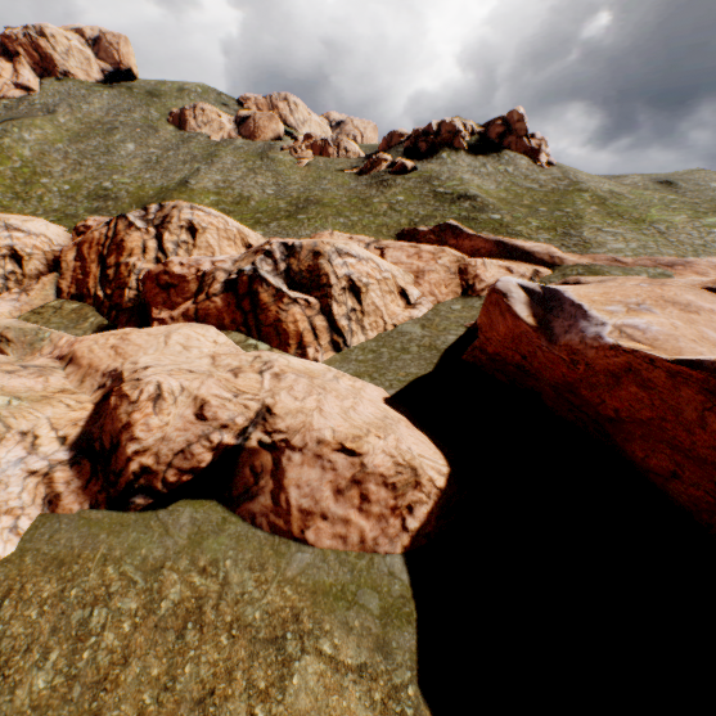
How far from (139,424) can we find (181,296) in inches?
541

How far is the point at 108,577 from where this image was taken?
43.5 feet

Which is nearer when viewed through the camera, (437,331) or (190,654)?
(190,654)

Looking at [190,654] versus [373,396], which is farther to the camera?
[373,396]

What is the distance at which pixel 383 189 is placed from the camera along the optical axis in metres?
60.5

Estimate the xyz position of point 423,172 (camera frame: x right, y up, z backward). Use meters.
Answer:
(10.07, 28.71, -63.47)

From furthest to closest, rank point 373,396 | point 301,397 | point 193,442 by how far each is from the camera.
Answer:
point 373,396 > point 301,397 > point 193,442

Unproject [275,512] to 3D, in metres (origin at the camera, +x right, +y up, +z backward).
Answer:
(-3.04, -5.64, -15.11)

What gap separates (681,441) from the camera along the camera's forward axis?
13102 mm

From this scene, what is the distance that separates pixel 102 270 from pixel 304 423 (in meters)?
26.6

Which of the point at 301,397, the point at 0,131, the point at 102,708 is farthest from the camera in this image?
the point at 0,131

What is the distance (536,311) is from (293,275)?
50.6 ft

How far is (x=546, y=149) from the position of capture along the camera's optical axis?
68.9 meters

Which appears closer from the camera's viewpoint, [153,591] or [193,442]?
[153,591]

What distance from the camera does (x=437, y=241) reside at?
41.4m

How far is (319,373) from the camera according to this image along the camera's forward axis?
20228 mm

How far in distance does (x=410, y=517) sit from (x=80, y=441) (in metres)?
13.5

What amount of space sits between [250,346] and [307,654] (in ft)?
54.4

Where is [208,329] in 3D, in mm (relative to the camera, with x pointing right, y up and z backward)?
(-8873, 1694, -24033)

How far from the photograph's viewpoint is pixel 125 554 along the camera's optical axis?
13.9 m

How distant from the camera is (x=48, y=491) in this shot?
15.3 metres

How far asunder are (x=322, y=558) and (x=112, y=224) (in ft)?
112

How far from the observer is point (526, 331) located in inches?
710
